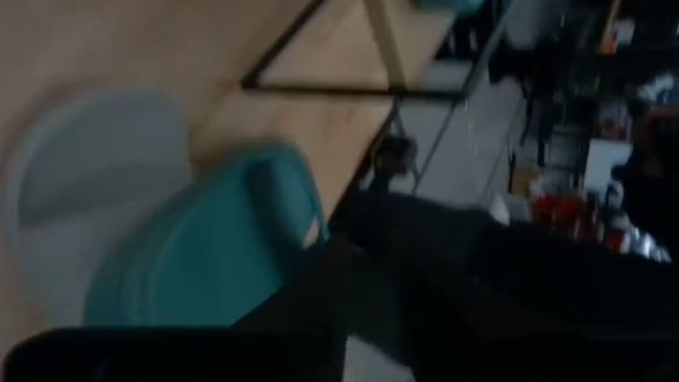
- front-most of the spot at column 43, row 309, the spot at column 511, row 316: The spot at column 511, row 316.
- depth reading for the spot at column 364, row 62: 47.2cm.
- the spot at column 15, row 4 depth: 19.0cm.
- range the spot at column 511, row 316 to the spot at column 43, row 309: 27.3cm.
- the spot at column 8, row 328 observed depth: 21.4cm.
